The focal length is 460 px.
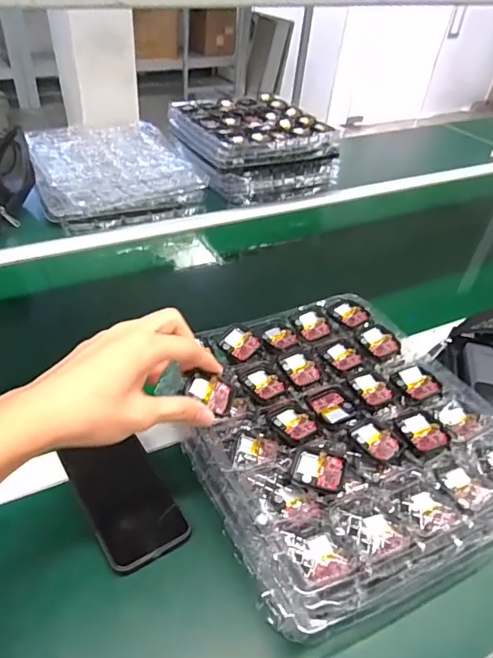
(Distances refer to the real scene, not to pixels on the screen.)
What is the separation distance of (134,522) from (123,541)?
2.0 cm

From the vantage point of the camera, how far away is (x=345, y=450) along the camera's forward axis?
40.5 centimetres

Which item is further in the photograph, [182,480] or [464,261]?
[464,261]

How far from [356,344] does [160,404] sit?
25.9cm

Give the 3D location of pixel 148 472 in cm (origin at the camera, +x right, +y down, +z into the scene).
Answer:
(-9.8, 14.3, 43.8)

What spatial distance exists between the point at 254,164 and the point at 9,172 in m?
0.483

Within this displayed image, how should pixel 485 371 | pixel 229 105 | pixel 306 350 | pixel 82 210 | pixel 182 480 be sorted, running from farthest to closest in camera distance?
pixel 229 105 → pixel 82 210 → pixel 485 371 → pixel 306 350 → pixel 182 480

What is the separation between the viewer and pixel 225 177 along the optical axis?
36.16 inches

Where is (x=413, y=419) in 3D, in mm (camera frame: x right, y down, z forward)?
(152, 85, 429)

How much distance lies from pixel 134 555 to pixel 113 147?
0.839 m

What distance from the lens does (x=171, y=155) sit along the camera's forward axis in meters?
0.978

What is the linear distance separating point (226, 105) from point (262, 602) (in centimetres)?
101.0

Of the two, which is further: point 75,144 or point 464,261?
point 464,261

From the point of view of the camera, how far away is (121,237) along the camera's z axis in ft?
2.805

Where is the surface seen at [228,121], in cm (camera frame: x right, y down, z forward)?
(-4.2, -41.5, 101.1)

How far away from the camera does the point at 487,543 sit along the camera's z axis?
0.388 meters

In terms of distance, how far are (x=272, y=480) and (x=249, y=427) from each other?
6.0 centimetres

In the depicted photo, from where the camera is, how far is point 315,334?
1.722 feet

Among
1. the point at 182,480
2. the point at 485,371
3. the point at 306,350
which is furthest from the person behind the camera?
the point at 485,371

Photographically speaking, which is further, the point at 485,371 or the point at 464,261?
the point at 464,261

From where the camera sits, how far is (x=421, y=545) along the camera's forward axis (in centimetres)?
33.7

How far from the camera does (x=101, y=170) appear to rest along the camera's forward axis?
2.950ft

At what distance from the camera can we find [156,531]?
0.399 meters
